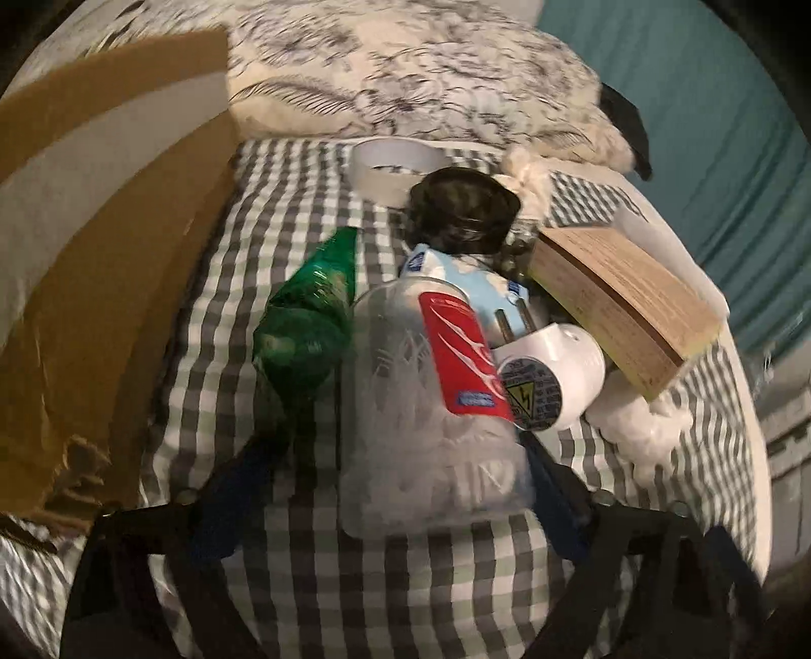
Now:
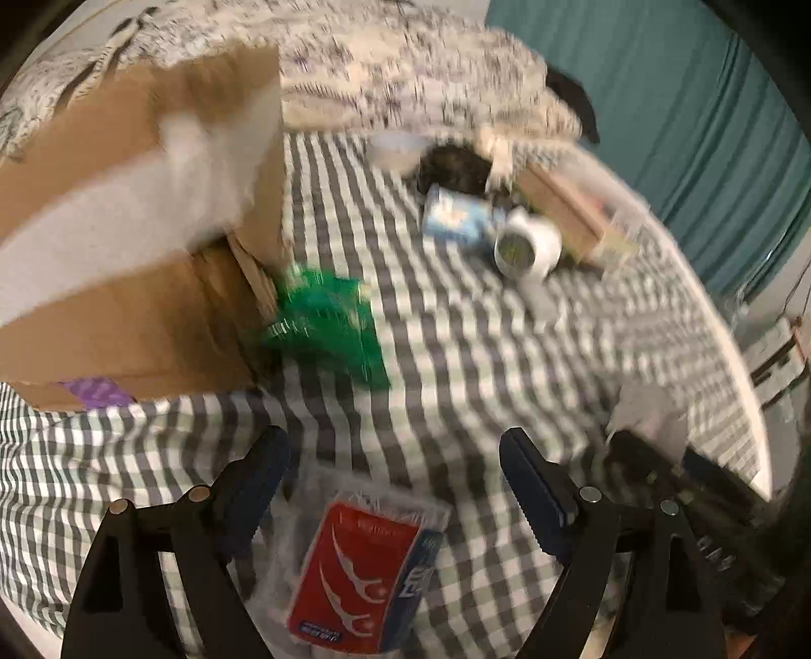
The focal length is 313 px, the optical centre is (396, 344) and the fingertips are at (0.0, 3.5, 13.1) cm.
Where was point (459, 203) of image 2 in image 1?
[453, 277]
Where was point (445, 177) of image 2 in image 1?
[445, 224]
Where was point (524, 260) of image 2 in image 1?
[544, 408]
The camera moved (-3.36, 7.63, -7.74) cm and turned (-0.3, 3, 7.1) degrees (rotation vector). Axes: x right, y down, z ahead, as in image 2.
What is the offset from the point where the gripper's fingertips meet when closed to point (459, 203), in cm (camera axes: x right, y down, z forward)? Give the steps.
Same point in image 1: (453, 277)
Lens distortion: too large to triangulate
Depth ~ 24.5 cm
Right of the camera ~ 5.4 cm
Down from the camera ~ -12.1 cm
Offset = (right, down, depth) - fingertips = (5.4, -12.1, 24.5) - (0.0, 3.5, 13.1) = (5.4, -15.6, 11.4) cm
Between the fingers? no
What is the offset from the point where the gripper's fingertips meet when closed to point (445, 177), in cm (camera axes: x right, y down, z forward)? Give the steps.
Same point in image 1: (445, 224)
Lens distortion: too large to triangulate
Depth ~ 25.7 cm
Right of the camera ~ 4.5 cm
Down from the camera ~ -15.4 cm
Offset = (right, down, depth) - fingertips = (4.5, -15.4, 25.7) - (0.0, 3.5, 13.1) = (4.5, -18.9, 12.6) cm
Between the fingers? no
